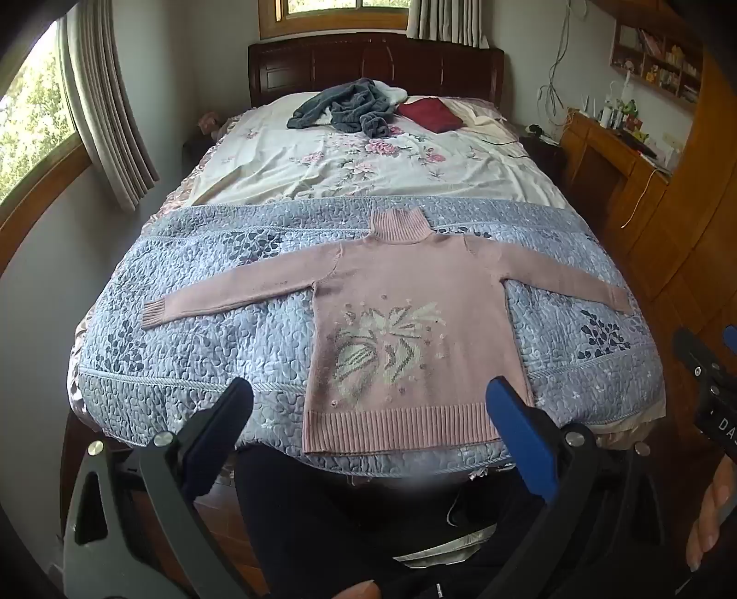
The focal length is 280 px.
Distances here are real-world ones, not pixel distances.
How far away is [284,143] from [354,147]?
34.1 cm

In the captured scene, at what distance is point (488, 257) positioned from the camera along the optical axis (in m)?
0.692

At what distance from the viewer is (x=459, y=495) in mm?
726

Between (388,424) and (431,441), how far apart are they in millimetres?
83

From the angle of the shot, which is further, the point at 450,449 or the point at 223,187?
the point at 223,187

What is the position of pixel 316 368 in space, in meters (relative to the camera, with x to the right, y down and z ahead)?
(-0.097, 0.120, 0.500)

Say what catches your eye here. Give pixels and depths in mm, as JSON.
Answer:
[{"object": "grey garment", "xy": [350, 108], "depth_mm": 1231}, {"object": "blue quilted cover", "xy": [194, 332], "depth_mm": 536}, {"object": "pink turtleneck sweater", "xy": [406, 295], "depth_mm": 634}]

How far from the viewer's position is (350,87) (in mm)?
1278

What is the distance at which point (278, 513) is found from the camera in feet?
0.991

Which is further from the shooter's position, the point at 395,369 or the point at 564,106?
the point at 564,106

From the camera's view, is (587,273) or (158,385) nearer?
(158,385)

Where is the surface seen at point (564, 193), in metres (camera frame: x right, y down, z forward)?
(1.681, -0.940, 1.884)

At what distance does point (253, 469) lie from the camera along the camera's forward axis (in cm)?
35.9

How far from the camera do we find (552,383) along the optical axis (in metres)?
0.480

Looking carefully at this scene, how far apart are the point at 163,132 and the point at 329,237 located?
5.312 feet

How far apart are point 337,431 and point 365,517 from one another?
1.754ft

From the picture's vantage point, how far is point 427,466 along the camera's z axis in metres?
0.422

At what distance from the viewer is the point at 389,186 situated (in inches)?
36.22
